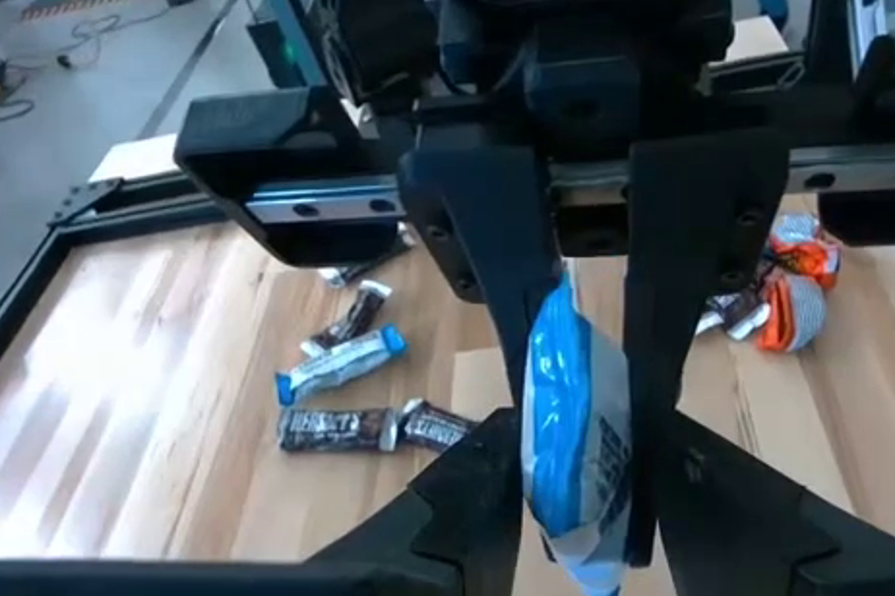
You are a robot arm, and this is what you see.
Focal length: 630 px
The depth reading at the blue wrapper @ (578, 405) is 9 cm.
